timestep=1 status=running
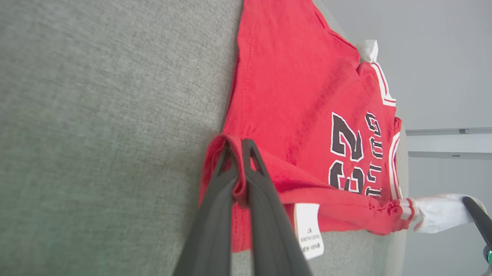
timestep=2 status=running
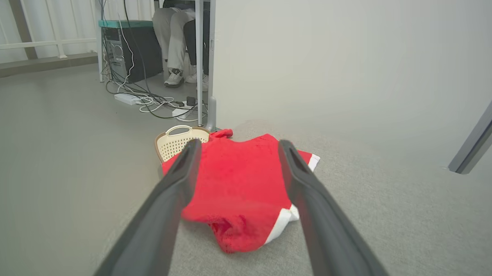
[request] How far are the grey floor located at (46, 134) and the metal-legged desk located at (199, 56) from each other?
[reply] I get 1.047 meters.
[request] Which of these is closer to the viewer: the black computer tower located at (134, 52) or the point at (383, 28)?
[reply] The point at (383, 28) is the nearer one.
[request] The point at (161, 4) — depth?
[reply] The camera is 1.945 meters from the point at (161, 4).
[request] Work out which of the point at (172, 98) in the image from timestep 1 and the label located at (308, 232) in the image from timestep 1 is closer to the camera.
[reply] Pretty sure it's the point at (172, 98) in the image from timestep 1.
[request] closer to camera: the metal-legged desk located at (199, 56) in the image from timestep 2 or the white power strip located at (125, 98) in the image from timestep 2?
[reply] The nearer one is the metal-legged desk.
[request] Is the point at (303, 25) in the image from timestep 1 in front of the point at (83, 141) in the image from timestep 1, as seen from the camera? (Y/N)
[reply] N.
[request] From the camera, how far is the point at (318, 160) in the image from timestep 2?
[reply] The camera is 0.394 meters from the point at (318, 160) in the image from timestep 2.
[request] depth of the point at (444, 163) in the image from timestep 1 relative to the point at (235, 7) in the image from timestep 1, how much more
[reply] Roughly 1.053 meters farther from the camera.
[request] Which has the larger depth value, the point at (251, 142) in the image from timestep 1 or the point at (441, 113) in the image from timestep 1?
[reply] The farther one is the point at (441, 113) in the image from timestep 1.
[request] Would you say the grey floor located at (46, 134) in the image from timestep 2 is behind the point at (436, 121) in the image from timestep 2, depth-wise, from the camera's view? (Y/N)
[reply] Y.
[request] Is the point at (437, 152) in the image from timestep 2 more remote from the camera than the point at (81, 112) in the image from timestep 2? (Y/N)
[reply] N.
